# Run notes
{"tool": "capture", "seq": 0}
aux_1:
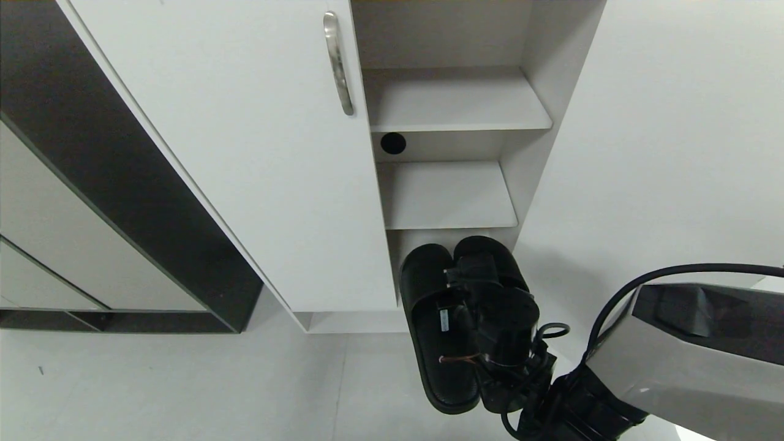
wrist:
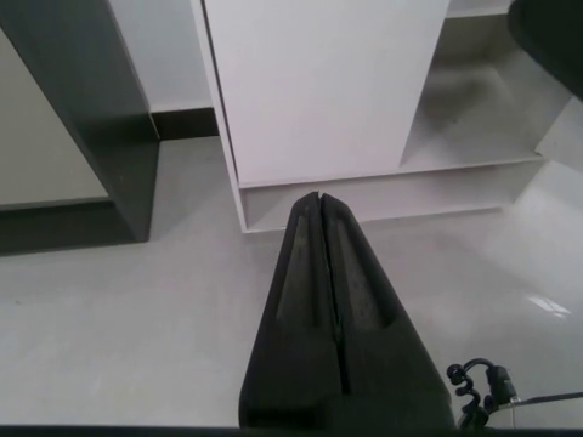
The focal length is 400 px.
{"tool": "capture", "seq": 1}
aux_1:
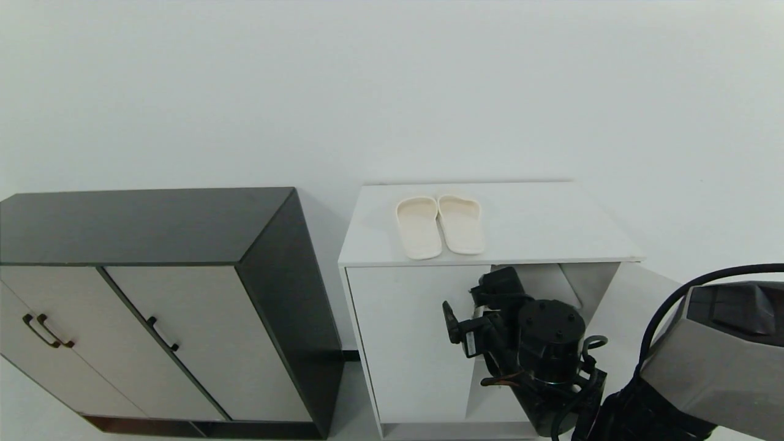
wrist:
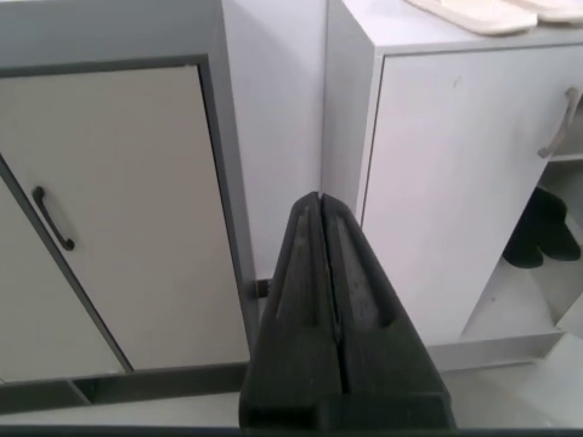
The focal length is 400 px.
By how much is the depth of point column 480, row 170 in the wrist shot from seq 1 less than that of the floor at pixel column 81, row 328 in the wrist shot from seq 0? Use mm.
83mm.
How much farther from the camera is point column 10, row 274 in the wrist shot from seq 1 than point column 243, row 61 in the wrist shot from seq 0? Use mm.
131mm.
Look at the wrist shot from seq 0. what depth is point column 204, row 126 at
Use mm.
~787mm.
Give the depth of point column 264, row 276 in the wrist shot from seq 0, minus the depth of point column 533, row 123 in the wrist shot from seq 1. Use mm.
169mm.
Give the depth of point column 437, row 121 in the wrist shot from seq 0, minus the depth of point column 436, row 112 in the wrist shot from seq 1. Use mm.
180mm.
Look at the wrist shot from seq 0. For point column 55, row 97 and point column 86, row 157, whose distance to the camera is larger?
Point column 86, row 157.
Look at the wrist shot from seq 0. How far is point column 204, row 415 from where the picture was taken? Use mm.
~510mm.
